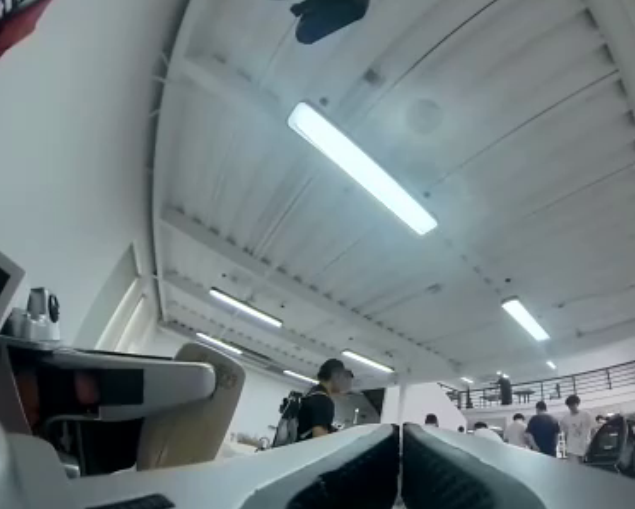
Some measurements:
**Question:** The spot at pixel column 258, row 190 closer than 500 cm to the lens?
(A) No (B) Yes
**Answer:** B

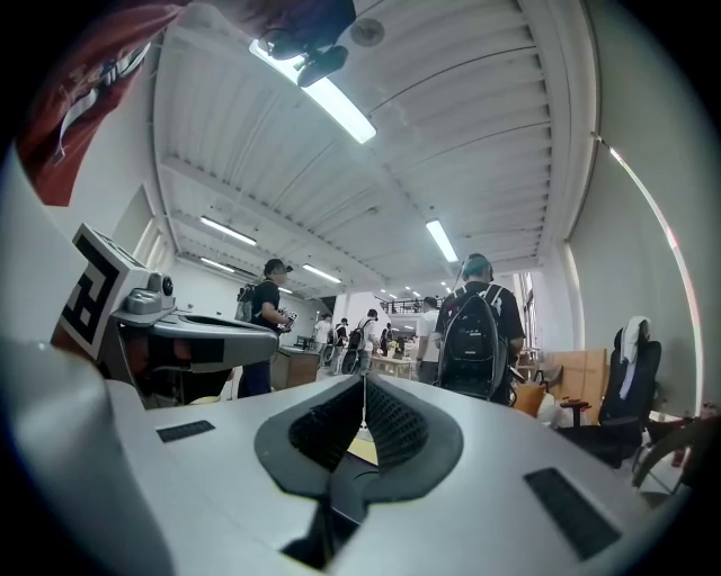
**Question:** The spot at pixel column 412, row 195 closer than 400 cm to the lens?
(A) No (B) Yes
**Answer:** B

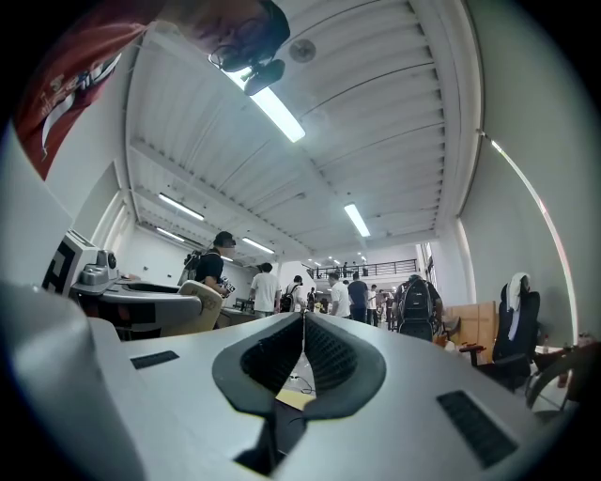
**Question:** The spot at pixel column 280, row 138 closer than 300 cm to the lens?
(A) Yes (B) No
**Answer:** A

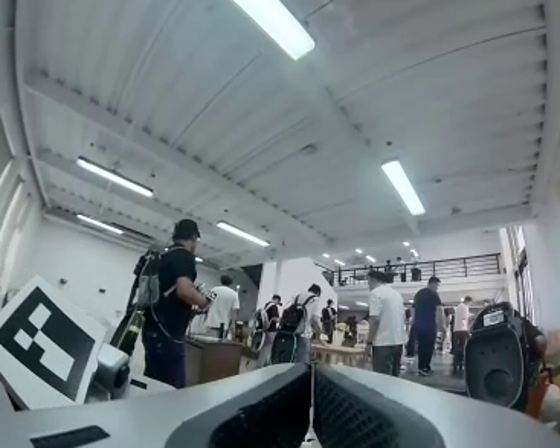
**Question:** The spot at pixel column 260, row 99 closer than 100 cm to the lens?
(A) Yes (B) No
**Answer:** B

